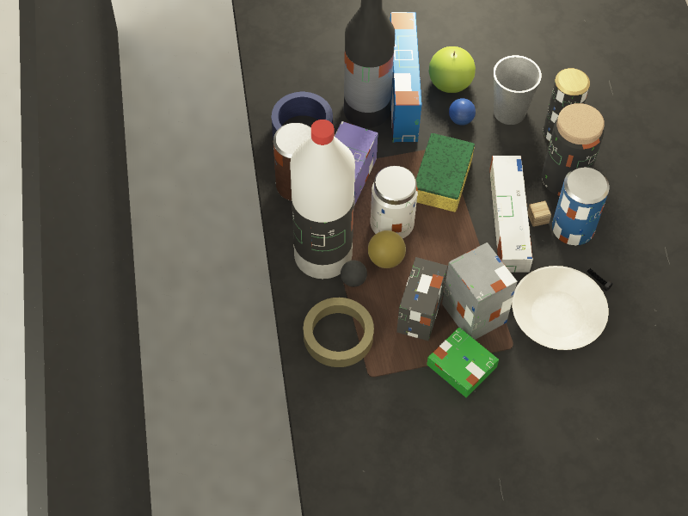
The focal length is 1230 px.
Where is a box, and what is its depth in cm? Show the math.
Position in the image: (511, 212)
Opposite edges: (494, 215), (526, 211)
Size in pixels = √((526 − 494)² + (215 − 211)²) = 32 px
Real size ≈ 5.0 cm
Depth = focal length × real size ÷ size in pixels = 1230 × 5.0 ÷ 32 = 192.2 cm
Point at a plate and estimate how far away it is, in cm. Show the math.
Position in the image: (560, 308)
Opposite edges: (512, 307), (607, 307)
Size in pixels = 607 − 512 = 95 px
Real size ≈ 13.8 cm
Depth = focal length × real size ÷ size in pixels = 1230 × 13.8 ÷ 95 = 178.7 cm
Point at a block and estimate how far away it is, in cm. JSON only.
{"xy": [539, 213], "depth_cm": 188.1}
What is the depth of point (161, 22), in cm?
293.0
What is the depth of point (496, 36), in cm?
210.1
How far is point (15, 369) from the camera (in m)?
2.451
